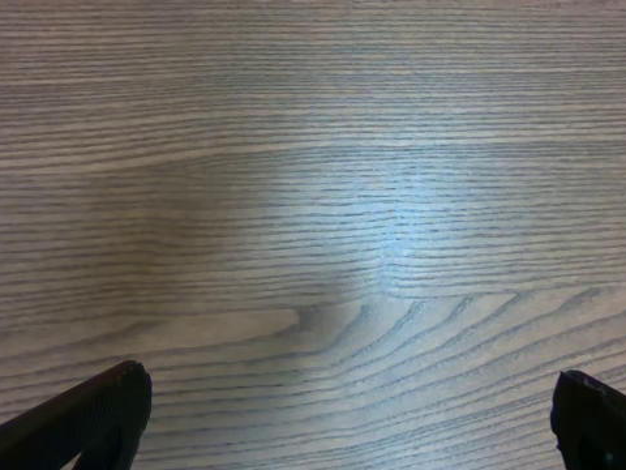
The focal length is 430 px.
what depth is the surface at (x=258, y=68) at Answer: The surface at (x=258, y=68) sits about 23.6 centimetres away.
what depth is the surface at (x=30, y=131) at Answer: The surface at (x=30, y=131) sits about 23.0 centimetres away.
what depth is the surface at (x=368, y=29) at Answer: The surface at (x=368, y=29) sits about 23.8 centimetres away.
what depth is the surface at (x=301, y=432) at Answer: The surface at (x=301, y=432) sits about 23.8 centimetres away.
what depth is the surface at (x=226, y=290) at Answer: The surface at (x=226, y=290) sits about 23.6 centimetres away.
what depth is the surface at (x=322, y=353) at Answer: The surface at (x=322, y=353) sits about 23.9 centimetres away.
